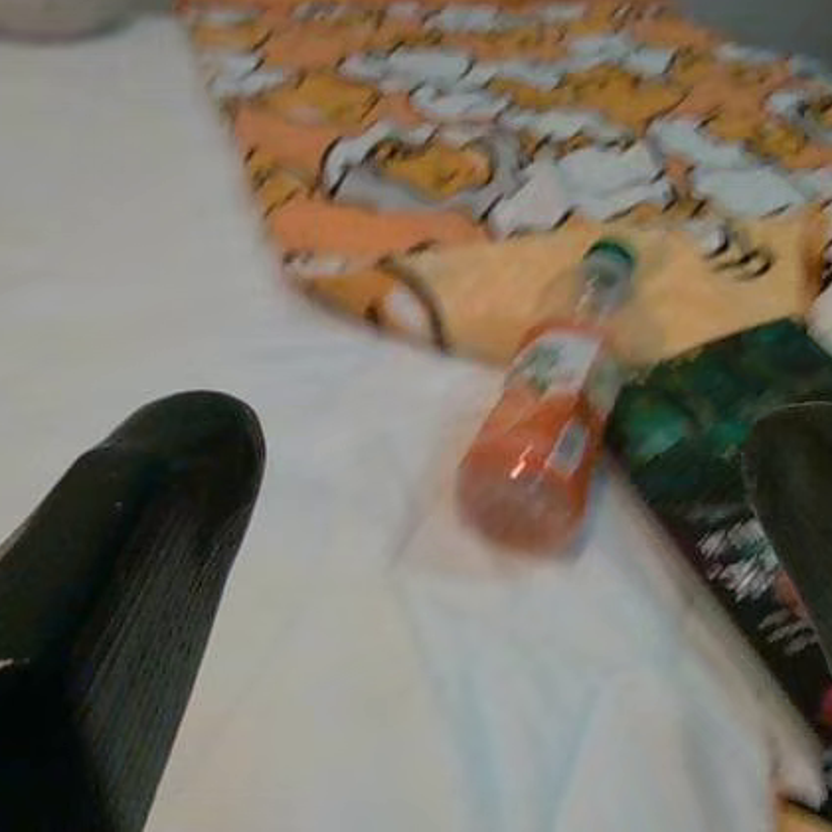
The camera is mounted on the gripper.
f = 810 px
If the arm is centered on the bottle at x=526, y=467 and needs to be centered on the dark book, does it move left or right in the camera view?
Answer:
right
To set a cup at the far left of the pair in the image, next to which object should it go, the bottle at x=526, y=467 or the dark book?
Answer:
the bottle
